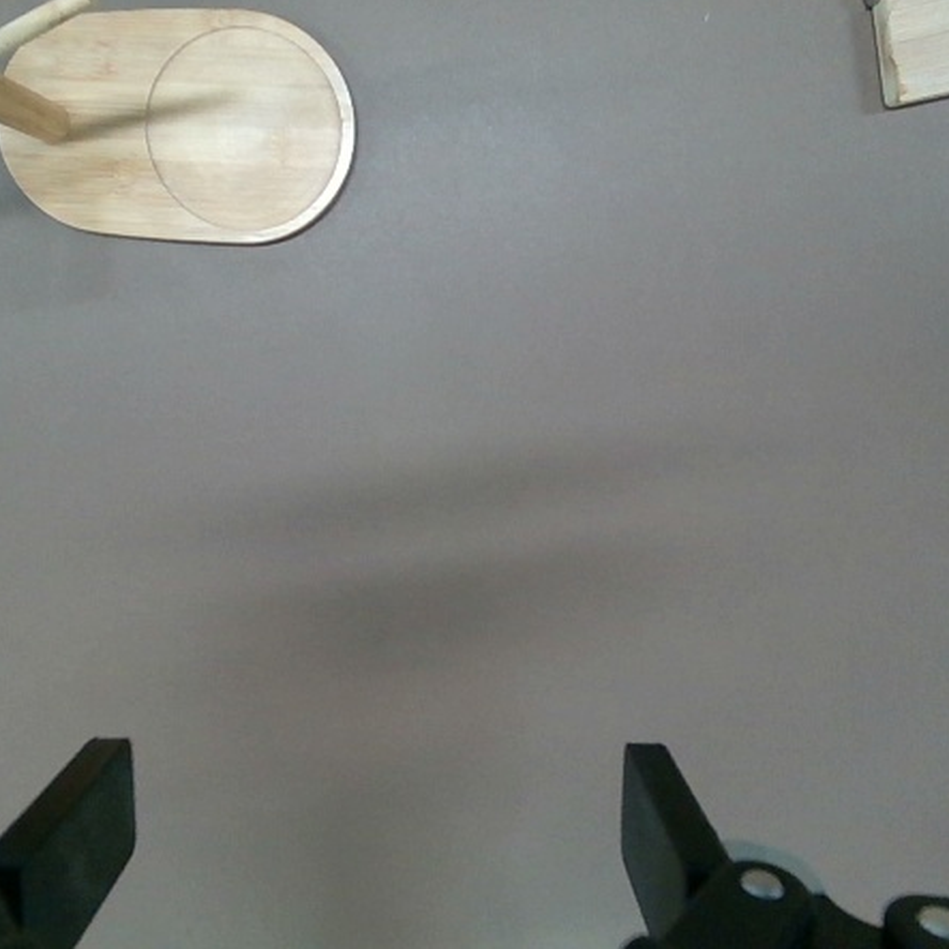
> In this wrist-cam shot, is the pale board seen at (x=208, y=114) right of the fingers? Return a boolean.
False
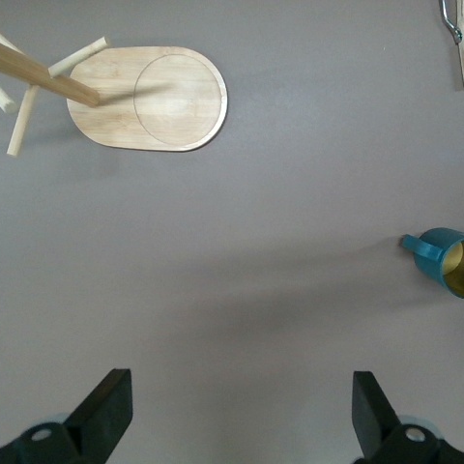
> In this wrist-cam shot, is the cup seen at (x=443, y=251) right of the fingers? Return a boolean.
True
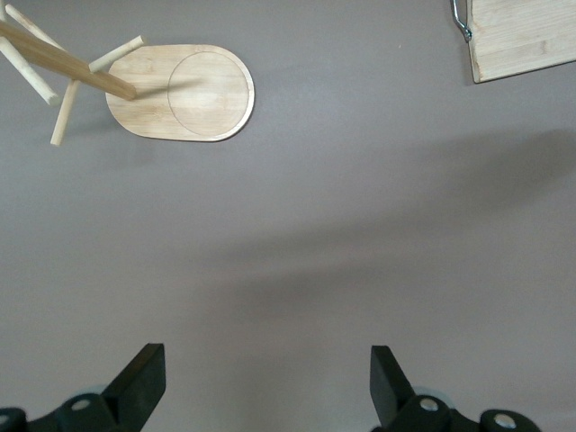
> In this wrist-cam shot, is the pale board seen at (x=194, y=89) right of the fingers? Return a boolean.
False
